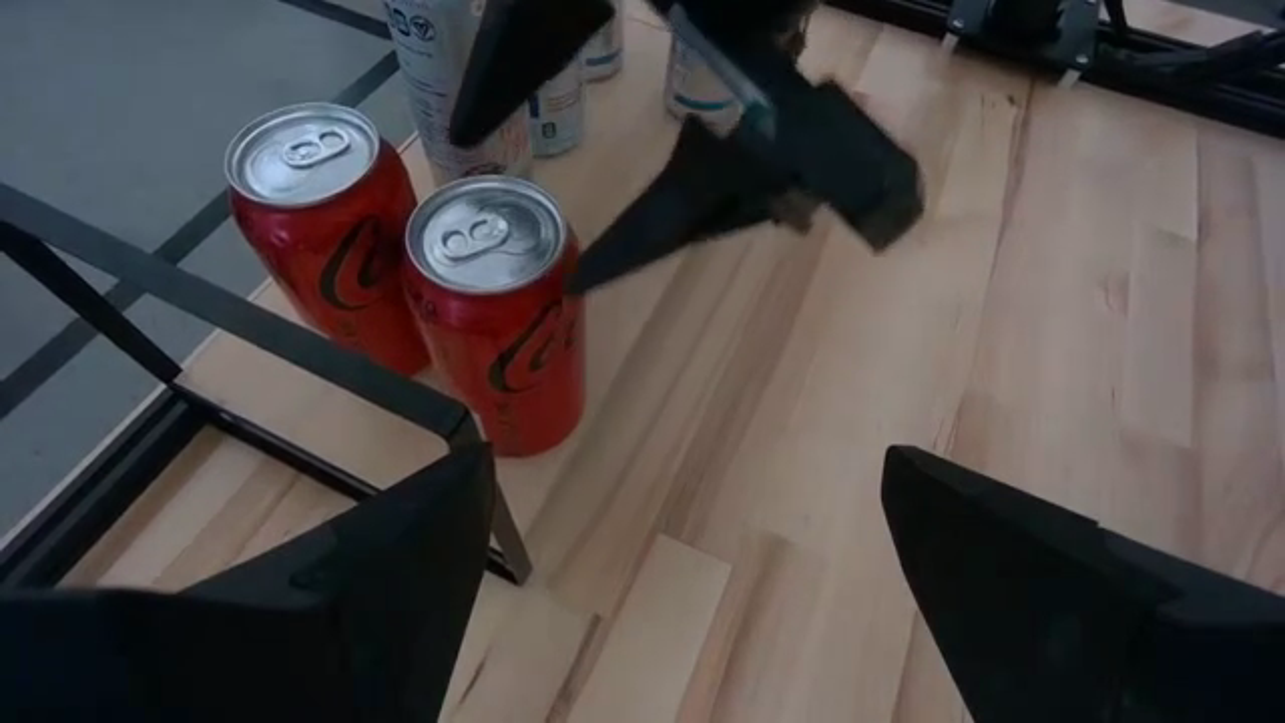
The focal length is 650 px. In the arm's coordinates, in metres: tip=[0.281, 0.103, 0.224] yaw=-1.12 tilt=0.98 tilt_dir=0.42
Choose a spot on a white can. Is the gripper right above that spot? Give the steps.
White can: at (599, 61)
Spot straight below the gripper: (646, 707)
Offset right in the image ≈ -0.038 m
Offset up in the image ≈ 0.387 m
Image right, in the arm's axes = (cos(yaw), sin(yaw)) = (cos(-1.12), sin(-1.12)) = (0.436, -0.900)
Image up, in the arm's axes = (-sin(yaw), cos(yaw)) = (0.900, 0.436)
Move = offset right × image right + offset up × image up = -0.038 × (0.436, -0.900) + 0.387 × (0.900, 0.436) = (0.332, 0.203) m
Goal = tip + move = (0.281, 0.103) + (0.332, 0.203) = (0.613, 0.306) m
Distance to move = √(0.332² + 0.203²) = 0.389 m
Lined up (within 0.02 m)? 0.389 ≥ 0.02, so no
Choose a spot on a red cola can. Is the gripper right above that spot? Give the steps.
Red cola can: at (492, 252)
Spot straight below the gripper: (646, 707)
Offset right in the image ≈ -0.059 m
Offset up in the image ≈ 0.108 m
Image right, in the arm's axes = (cos(yaw), sin(yaw)) = (cos(-1.12), sin(-1.12)) = (0.436, -0.900)
Image up, in the arm's axes = (-sin(yaw), cos(yaw)) = (0.900, 0.436)
Move = offset right × image right + offset up × image up = -0.059 × (0.436, -0.900) + 0.108 × (0.900, 0.436) = (0.071, 0.100) m
Goal = tip + move = (0.281, 0.103) + (0.071, 0.100) = (0.352, 0.203) m
Distance to move = √(0.071² + 0.100²) = 0.123 m
Lined up (within 0.02 m)? 0.123 ≥ 0.02, so no
